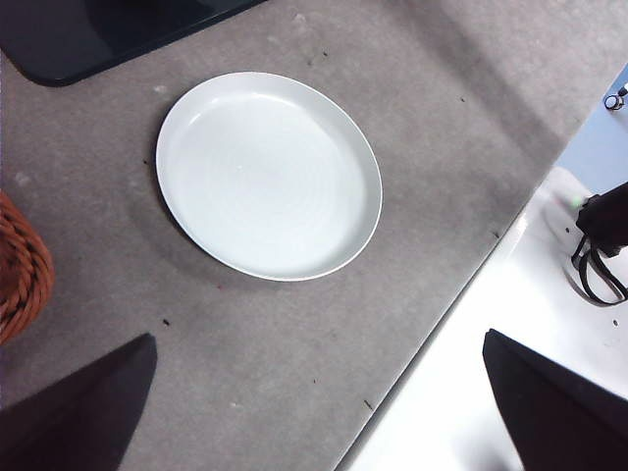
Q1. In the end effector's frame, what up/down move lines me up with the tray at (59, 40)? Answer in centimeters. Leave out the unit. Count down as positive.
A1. -9.2

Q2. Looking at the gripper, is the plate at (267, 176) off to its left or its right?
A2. left

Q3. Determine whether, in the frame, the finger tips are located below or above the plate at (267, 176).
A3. below

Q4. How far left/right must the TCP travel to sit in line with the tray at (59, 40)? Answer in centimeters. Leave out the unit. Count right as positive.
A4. -20.2

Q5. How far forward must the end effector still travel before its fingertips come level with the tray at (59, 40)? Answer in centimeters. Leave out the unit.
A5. 26.8

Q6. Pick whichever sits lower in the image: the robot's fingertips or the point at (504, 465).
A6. the point at (504, 465)

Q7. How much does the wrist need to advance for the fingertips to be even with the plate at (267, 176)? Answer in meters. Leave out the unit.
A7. 0.260

